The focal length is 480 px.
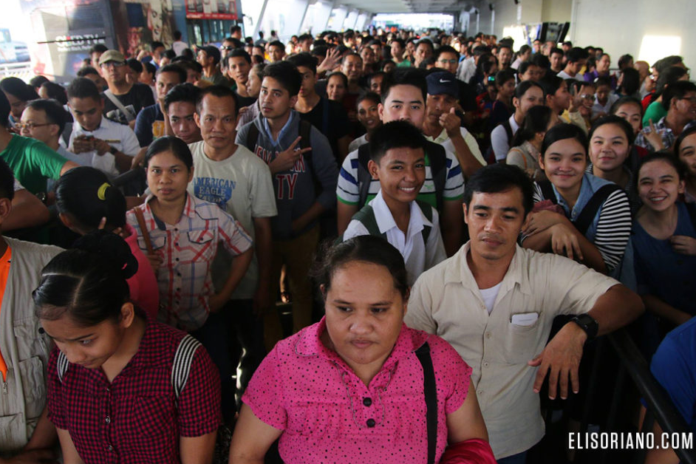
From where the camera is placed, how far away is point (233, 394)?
248 centimetres

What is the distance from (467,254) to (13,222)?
5.96ft

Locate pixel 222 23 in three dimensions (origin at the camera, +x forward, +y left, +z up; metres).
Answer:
(15.87, 4.10, 6.80)

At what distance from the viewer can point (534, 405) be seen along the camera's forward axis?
6.15 feet

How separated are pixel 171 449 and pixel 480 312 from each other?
1.14 meters

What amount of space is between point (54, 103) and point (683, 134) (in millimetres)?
3793

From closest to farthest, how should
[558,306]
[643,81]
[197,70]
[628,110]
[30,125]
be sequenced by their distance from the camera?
[558,306] → [30,125] → [628,110] → [197,70] → [643,81]

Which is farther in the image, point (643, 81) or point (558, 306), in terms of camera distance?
point (643, 81)

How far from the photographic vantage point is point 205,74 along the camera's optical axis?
6.43 metres

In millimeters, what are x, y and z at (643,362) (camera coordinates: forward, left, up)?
(1522, -940, -415)

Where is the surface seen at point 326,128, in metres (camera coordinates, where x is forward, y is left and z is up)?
(3.79, 0.17, 0.81)

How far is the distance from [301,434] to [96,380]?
0.67 meters

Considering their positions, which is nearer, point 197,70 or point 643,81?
point 197,70

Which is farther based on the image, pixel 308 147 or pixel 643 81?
pixel 643 81

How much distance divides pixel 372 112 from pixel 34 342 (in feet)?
9.42

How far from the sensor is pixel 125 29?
1035cm

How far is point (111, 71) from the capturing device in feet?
15.6

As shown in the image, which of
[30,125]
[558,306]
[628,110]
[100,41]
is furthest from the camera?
[100,41]

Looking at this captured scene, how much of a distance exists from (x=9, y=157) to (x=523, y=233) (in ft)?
8.18

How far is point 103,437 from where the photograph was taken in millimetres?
1502

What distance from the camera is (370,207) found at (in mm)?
2225

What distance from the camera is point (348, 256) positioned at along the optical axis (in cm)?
138

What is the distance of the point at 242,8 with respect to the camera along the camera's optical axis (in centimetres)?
1976
